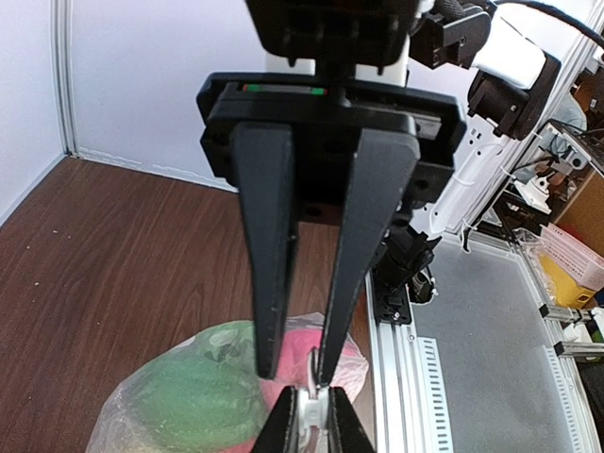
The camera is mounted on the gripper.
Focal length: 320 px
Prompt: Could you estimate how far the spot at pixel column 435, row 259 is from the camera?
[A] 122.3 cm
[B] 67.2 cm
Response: [B]

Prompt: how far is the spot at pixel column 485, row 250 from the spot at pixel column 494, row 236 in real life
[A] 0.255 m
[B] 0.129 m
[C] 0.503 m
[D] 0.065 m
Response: [B]

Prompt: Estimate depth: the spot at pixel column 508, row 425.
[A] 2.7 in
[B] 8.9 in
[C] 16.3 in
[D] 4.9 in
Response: [C]

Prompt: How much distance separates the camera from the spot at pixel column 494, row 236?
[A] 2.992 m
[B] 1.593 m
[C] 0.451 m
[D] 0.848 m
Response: [D]

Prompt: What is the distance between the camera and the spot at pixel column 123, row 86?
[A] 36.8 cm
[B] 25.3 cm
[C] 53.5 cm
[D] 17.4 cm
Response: [C]

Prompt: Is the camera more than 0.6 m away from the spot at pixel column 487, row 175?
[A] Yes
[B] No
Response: [B]

